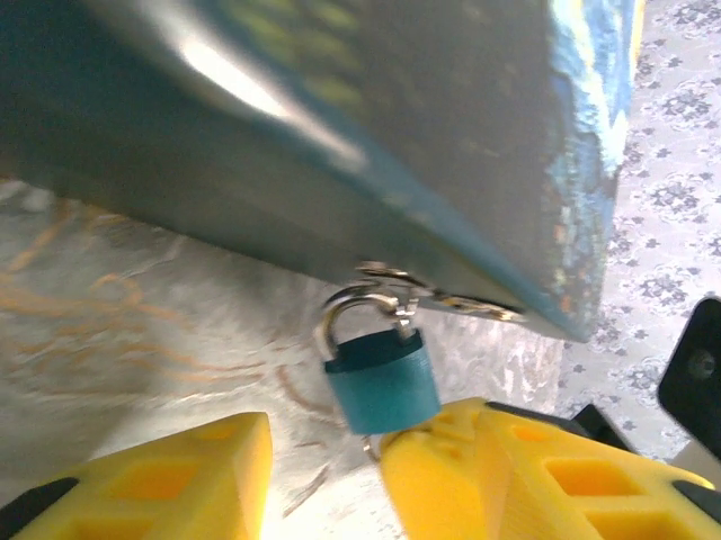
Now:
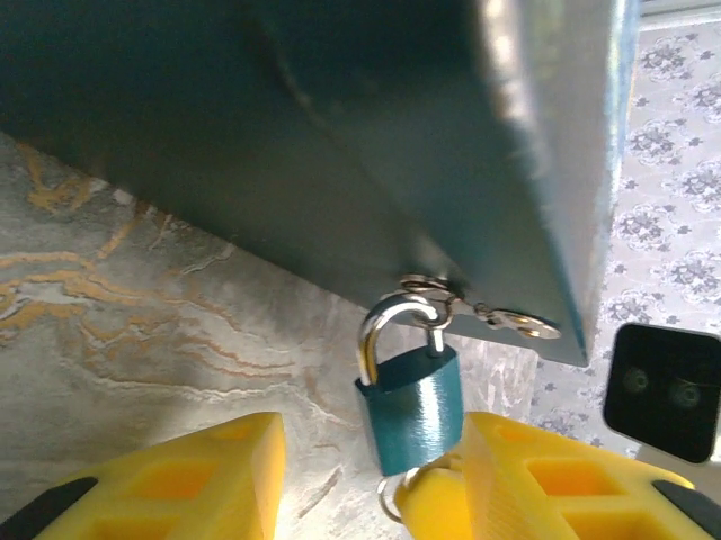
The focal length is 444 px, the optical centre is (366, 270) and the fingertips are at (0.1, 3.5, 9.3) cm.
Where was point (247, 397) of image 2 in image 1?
[209, 401]
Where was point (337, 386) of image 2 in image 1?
[319, 383]
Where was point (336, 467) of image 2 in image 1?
[324, 465]
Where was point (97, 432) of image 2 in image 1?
[29, 448]
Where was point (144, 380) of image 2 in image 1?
[82, 392]
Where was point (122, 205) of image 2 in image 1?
[36, 212]
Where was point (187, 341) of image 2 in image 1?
[131, 349]
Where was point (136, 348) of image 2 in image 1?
[69, 359]
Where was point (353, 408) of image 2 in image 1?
[337, 405]
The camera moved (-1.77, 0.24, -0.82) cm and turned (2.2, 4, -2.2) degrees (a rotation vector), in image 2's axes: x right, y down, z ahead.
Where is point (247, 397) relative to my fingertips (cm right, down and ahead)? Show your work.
Same point in image 1: (209, 401)
Lens distortion: small
With the camera's turn undone = (209, 401) rotated by (-2.2, -4, 2.2) degrees = (165, 417)
Shift in x = 165 - 247 = -82 px
Pixels from centre = 165 - 366 = -201 px
Depth = (focal length × move right - pixels from centre × move ahead) / shift = (444 × (-1.77) - (-201) × (-0.82)) / (-82) = (-785.88 - 164.82) / (-82) = -950.7 / (-82) = 11.6 cm
Right of the camera = (x - centre x) × depth / focal length = (247 - 366) × 11.6 / 444 = -3.1 cm
Down from the camera = (y - centre y) × depth / focal length = (397 - 270) × 11.6 / 444 = 3.3 cm
From the fingertips = (right, down, depth) - fingertips = (-3.1, 3.3, 11.6) - (0.1, 3.5, 9.3) = (-3.2, -0.2, 2.3) cm
Between the fingers? no
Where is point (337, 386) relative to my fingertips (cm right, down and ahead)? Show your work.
Same point in image 1: (319, 383)
Lens distortion: small
With the camera's turn undone = (319, 383) rotated by (-2.2, -4, 2.2) degrees = (282, 400)
Shift in x = 282 - 337 = -55 px
Pixels from centre = 282 - 366 = -84 px
Depth = (focal length × move right - pixels from centre × move ahead) / shift = (444 × (-1.77) - (-84) × (-0.82)) / (-55) = (-785.88 - 68.88) / (-55) = -854.76 / (-55) = 15.5 cm
Right of the camera = (x - centre x) × depth / focal length = (337 - 366) × 15.5 / 444 = -1.0 cm
Down from the camera = (y - centre y) × depth / focal length = (386 - 270) × 15.5 / 444 = 4.0 cm
From the fingertips = (right, down, depth) - fingertips = (-1.0, 4.0, 15.5) - (0.1, 3.5, 9.3) = (-1.1, 0.5, 6.2) cm
Between the fingers? no
